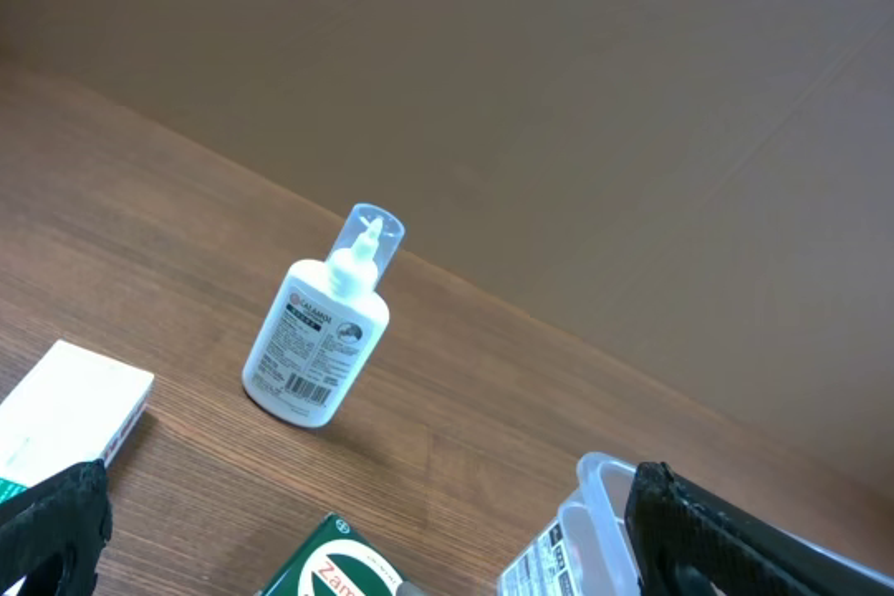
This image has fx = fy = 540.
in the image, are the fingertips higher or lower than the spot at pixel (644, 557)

higher

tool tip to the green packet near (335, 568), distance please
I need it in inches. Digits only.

6.6

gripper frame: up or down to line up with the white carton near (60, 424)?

down

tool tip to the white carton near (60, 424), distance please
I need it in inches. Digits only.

7.7

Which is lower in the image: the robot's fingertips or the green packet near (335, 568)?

the green packet near (335, 568)

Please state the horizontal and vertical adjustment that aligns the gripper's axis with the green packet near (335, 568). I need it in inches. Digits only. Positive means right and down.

[-0.6, 5.5]

